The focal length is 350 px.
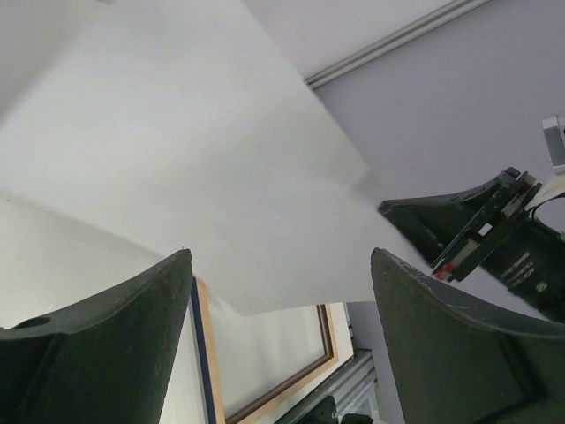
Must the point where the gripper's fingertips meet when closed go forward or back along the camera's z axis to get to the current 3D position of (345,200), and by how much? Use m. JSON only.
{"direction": "forward", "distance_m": 0.211}

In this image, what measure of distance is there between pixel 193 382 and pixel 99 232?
9.69 inches

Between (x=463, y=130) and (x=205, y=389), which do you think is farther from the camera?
(x=463, y=130)

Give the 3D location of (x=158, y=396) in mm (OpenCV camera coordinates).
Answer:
(-40, 57, 108)

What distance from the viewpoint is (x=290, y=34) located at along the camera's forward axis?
0.721 metres

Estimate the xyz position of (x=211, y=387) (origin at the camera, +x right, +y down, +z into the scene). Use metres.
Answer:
(-0.107, 0.249, 0.495)

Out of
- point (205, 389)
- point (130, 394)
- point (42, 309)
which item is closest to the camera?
point (130, 394)

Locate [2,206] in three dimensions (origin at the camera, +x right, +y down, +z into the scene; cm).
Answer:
(-29.6, -0.9, 35.7)

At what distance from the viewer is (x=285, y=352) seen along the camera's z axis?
0.637m

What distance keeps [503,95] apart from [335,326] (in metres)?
0.592

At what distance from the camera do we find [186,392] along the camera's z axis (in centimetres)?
47.5

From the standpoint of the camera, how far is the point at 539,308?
0.272 metres

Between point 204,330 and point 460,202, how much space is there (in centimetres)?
38.5

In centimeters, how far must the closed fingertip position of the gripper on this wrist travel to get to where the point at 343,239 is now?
24.5

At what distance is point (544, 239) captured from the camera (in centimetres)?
26.5

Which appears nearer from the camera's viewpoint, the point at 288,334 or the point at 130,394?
the point at 130,394

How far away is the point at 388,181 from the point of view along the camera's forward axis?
850 millimetres

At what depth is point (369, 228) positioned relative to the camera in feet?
1.217

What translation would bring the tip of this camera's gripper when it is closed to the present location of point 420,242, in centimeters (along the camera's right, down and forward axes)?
(13.2, 0.9, 18.1)

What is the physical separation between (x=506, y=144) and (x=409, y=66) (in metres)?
0.276

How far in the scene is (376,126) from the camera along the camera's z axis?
0.857 m

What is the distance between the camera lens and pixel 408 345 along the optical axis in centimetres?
10.5

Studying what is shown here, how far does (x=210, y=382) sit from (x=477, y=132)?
0.692 m

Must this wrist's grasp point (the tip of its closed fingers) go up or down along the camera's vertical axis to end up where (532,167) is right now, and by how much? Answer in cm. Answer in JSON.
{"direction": "up", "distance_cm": 10.9}

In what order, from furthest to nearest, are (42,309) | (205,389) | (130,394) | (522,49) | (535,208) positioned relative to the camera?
(522,49) → (205,389) → (42,309) → (535,208) → (130,394)

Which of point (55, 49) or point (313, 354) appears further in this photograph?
point (313, 354)

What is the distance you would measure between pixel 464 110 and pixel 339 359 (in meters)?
0.602
